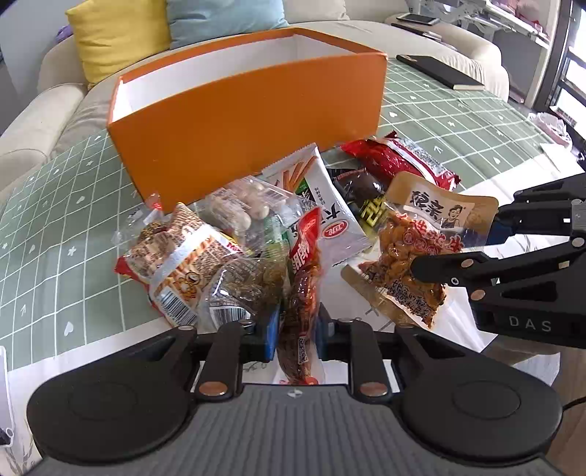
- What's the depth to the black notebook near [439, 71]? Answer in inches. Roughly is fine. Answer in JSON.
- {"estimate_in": 19}
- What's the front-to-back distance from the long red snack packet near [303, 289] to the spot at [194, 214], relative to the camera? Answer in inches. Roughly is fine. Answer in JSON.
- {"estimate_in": 2}
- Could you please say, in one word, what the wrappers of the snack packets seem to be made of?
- Plastic
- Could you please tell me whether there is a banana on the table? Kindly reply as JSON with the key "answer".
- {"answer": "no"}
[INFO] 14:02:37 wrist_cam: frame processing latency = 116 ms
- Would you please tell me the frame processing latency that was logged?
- The logged frame processing latency was 116 ms.
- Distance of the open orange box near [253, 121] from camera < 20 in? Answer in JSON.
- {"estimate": true}
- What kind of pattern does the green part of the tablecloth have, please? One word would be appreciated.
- Checked
